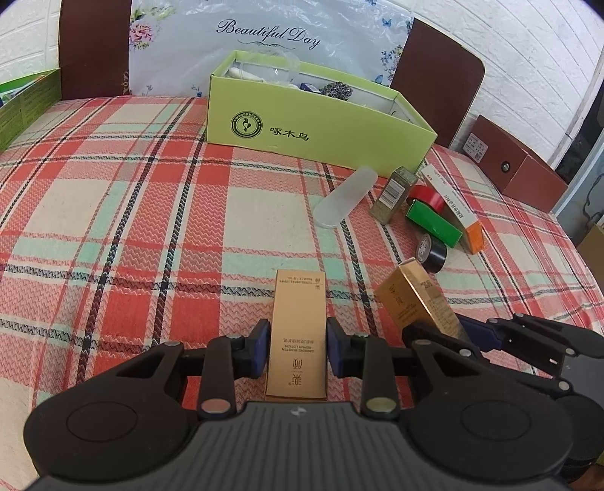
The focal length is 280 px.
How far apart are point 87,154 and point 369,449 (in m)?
0.368

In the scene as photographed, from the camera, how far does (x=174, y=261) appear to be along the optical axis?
19.7 cm

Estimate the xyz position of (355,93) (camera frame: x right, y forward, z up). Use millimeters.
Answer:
(92, 393, 262)

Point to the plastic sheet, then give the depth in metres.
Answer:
(340, 49), 0.384 metres

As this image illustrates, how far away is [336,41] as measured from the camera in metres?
0.372

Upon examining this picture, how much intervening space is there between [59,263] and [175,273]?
0.104m

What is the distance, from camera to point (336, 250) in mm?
244

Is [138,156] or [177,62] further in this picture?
[177,62]

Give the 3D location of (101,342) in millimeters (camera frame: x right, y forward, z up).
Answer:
(-126, 141, -55)

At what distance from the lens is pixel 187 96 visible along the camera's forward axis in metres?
0.416

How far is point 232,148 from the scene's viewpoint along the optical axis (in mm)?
311

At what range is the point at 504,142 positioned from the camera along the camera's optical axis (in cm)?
44.3

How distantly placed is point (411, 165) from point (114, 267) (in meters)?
0.353

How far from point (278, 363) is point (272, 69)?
40.7 cm

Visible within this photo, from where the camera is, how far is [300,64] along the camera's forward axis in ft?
1.173

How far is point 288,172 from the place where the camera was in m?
0.304

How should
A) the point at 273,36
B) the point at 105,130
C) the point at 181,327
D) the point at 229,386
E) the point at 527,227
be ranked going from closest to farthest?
the point at 229,386, the point at 181,327, the point at 105,130, the point at 273,36, the point at 527,227

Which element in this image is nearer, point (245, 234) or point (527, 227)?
point (245, 234)
